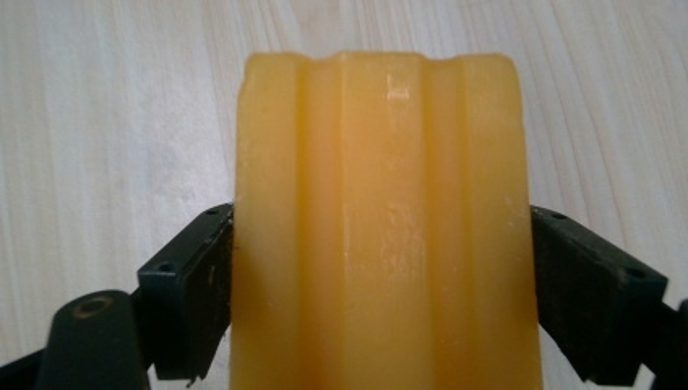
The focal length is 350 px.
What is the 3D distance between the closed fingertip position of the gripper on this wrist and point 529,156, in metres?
0.107

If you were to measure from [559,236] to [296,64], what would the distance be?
0.071m

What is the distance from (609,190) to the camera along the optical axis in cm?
17.2

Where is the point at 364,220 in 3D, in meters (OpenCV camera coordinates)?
(0.004, 0.006, 0.076)

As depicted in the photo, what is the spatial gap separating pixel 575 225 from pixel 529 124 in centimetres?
11.1

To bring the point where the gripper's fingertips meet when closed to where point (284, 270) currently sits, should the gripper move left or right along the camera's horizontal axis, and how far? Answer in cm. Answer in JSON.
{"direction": "left", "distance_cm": 2.2}

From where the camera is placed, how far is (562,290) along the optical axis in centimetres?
7.6

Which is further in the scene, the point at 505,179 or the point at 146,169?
the point at 146,169

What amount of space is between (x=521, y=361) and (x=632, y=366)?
1.9cm

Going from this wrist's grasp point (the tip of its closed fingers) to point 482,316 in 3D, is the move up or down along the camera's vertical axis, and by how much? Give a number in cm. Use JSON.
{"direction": "down", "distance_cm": 2.0}

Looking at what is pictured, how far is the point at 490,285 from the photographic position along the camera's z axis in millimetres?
76

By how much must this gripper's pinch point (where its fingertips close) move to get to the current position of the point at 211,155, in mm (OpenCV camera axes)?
(-73, -26, 60)

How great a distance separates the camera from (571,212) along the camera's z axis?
17.1 centimetres

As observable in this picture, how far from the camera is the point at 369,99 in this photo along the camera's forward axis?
0.263 ft

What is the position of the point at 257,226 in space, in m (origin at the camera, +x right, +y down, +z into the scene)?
(-0.019, 0.007, 0.079)

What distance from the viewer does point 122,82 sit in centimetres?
17.7

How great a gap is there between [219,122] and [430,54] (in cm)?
11.2

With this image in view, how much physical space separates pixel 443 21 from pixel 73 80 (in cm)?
19.1

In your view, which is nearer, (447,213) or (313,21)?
(447,213)

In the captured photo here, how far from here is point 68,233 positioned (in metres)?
0.167

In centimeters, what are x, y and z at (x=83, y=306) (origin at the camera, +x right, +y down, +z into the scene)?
(-4.6, 2.0, 6.2)

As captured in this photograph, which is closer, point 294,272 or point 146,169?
point 294,272

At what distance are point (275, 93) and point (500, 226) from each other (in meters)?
0.059

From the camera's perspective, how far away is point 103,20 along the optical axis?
0.181 meters

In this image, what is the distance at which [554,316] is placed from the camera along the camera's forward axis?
0.258ft
